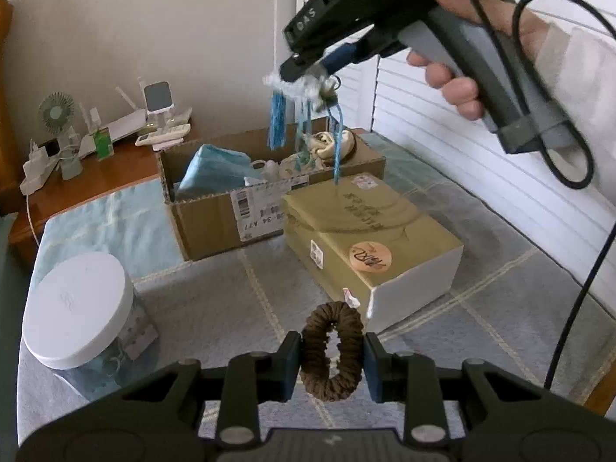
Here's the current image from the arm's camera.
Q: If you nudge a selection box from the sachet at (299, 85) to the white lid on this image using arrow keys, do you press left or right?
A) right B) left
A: B
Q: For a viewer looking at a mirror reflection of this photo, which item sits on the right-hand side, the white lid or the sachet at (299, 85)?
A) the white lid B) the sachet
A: A
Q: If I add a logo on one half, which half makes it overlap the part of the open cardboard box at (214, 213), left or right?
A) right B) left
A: B
